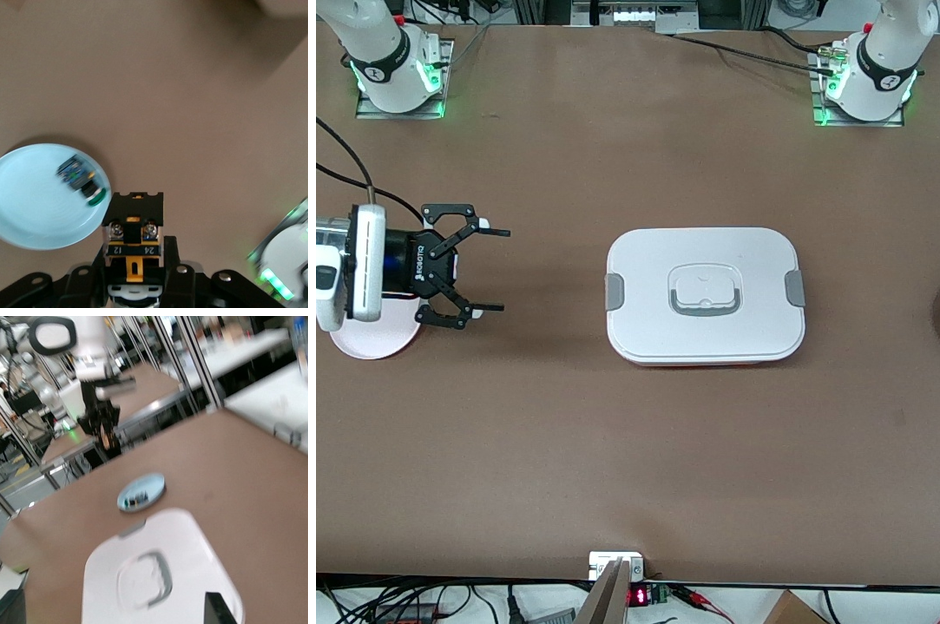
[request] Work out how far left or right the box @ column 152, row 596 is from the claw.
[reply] 37 millimetres right
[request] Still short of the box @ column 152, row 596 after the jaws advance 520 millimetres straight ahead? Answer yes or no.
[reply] no
